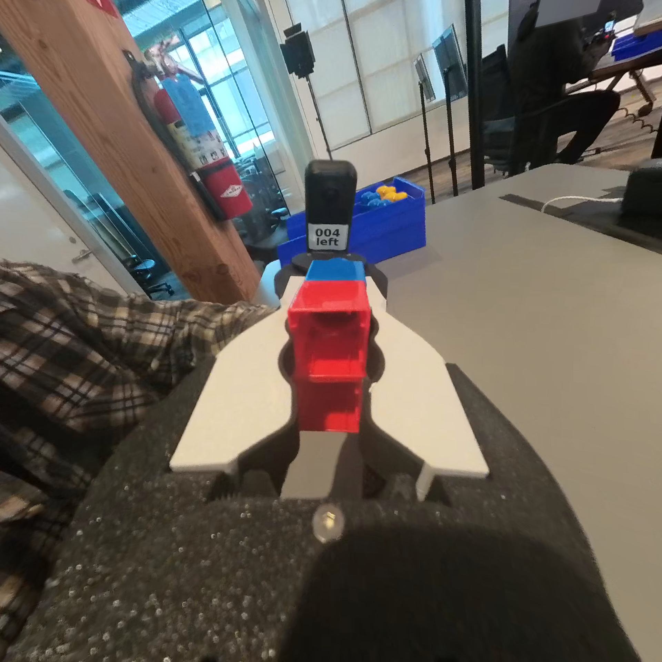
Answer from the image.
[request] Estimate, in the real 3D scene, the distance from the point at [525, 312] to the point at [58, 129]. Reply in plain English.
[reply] Looks like 205.7 inches.
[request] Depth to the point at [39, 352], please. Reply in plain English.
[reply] Somewhere near 11.9 inches.
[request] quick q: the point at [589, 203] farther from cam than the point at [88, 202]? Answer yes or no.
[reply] no
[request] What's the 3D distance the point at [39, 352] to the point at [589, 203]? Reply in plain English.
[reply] The distance is about 31.4 inches.
